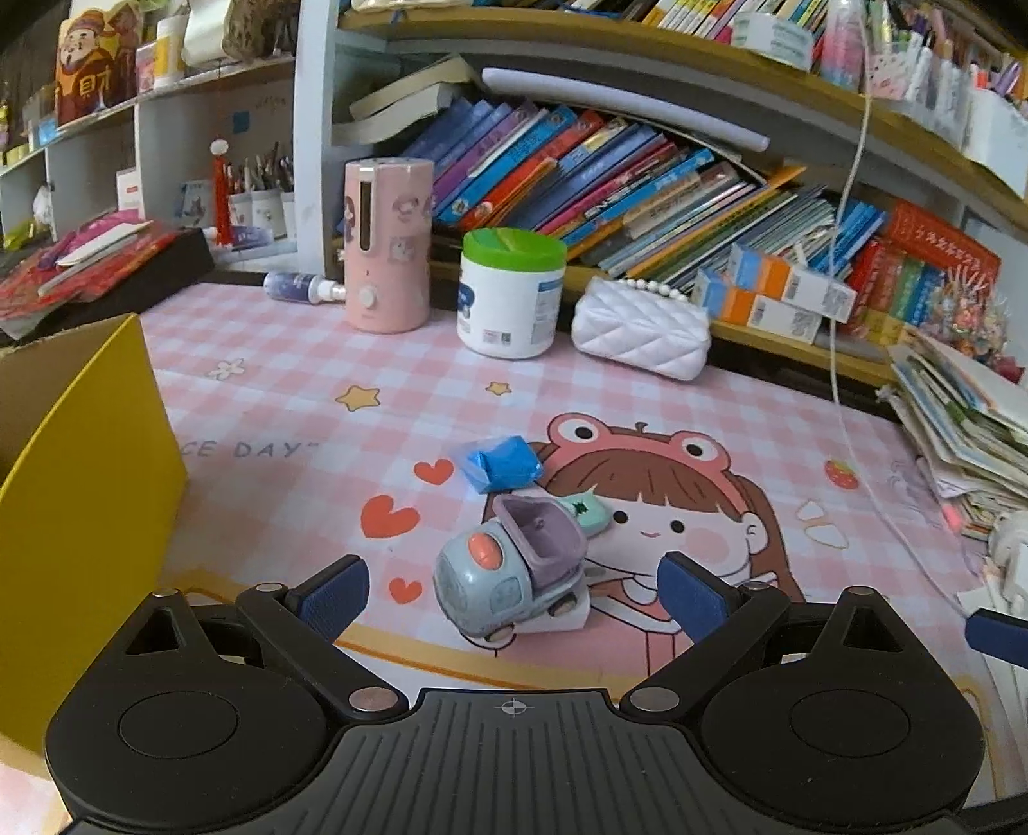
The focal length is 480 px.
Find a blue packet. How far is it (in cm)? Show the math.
Position in the image: (500, 462)
Opposite edges: (462, 472), (538, 458)
Apparent span = sqrt((538 - 462)**2 + (472 - 458)**2) = 77 px
Physical span ~ 4.6 cm
Depth = focal length * physical span / apparent span = 480 * 4.6 / 77 = 28.7 cm
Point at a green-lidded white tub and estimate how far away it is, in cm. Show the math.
Position in the image: (511, 291)
Opposite edges: (458, 287), (560, 300)
Apparent span = sqrt((560 - 458)**2 + (300 - 287)**2) = 103 px
Physical span ~ 8.8 cm
Depth = focal length * physical span / apparent span = 480 * 8.8 / 103 = 41.0 cm
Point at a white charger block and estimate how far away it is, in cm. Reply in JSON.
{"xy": [565, 618], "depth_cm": 20.1}
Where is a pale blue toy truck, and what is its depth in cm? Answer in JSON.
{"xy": [508, 577], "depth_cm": 17.0}
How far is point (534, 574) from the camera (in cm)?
17.3
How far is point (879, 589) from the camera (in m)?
0.248
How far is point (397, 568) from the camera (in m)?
0.237
